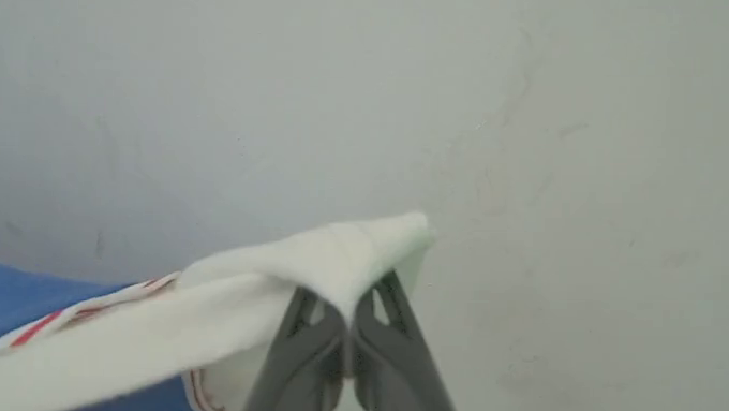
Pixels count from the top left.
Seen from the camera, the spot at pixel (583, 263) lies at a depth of 28 cm.
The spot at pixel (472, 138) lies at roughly 26 cm from the camera.
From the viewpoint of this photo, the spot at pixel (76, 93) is 30 cm away.
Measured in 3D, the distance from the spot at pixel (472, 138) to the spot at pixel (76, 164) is 24 cm.
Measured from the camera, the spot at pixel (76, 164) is 32 cm away.
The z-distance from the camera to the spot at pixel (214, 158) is 30 cm.
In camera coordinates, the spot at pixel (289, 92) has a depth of 27 cm.
